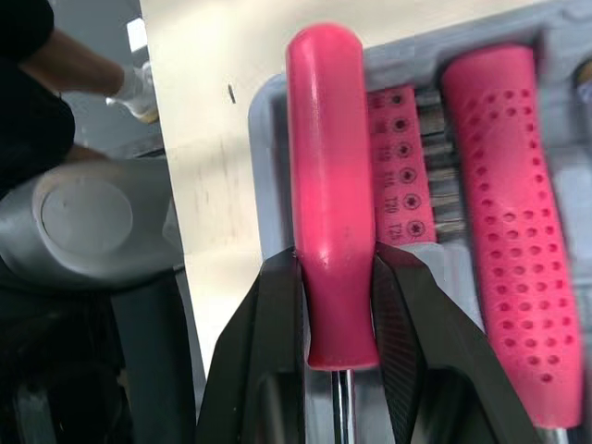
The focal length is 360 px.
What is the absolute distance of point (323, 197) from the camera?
8.7 centimetres

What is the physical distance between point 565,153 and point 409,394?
0.085 metres

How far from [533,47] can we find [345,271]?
84 millimetres

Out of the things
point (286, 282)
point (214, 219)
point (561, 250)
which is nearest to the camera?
point (286, 282)

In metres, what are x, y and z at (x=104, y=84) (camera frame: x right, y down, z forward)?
(-0.439, -0.317, 0.812)

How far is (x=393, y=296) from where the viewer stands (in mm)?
71

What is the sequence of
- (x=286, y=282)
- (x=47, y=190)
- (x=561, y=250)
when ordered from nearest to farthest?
(x=286, y=282) < (x=561, y=250) < (x=47, y=190)

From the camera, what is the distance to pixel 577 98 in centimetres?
10.1

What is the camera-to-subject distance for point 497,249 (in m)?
0.098

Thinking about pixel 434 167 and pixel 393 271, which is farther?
pixel 434 167

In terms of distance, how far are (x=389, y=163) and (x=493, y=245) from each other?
0.037 meters

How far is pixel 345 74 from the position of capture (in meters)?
0.090

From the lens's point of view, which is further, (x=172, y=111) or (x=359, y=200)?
(x=172, y=111)

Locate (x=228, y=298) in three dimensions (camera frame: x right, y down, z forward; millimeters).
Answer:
(-27, 29, 141)

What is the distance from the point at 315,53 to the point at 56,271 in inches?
8.69

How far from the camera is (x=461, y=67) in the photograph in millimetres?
103

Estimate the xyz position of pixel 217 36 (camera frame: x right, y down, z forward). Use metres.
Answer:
(-0.033, -0.078, 0.148)

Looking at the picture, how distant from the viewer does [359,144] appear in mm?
91

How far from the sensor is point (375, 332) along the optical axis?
8.9 cm

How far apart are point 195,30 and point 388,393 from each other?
0.154 metres

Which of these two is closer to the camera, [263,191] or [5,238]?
[263,191]

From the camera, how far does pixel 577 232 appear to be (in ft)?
0.324

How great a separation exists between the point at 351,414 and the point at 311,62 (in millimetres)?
91
